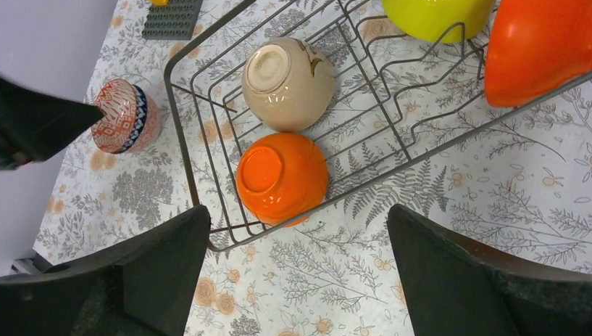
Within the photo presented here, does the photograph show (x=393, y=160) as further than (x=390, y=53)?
No

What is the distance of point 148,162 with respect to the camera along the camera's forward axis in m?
0.55

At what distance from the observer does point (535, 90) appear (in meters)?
0.23

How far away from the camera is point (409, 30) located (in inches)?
11.77

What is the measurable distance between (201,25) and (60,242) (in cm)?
50.5

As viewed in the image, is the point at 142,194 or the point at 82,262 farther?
the point at 142,194

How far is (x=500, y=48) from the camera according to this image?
8.64 inches

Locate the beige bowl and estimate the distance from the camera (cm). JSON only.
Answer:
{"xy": [288, 83], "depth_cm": 34.1}

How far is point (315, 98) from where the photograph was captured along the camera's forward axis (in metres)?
0.36

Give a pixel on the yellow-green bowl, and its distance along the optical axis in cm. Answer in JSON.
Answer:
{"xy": [435, 14], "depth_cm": 27.6}

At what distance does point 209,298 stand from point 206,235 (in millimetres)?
340

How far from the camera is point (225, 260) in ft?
1.44

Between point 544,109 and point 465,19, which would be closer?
point 465,19

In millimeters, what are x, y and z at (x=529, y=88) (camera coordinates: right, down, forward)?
(172, -58, 227)

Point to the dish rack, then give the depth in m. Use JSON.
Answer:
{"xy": [367, 119], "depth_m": 0.384}

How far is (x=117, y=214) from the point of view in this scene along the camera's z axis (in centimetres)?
55.9

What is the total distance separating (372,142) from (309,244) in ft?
0.48

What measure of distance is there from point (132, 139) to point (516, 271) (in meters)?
0.51

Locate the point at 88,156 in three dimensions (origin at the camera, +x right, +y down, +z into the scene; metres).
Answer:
(-0.420, -0.023, 0.632)

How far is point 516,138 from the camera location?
0.31 meters
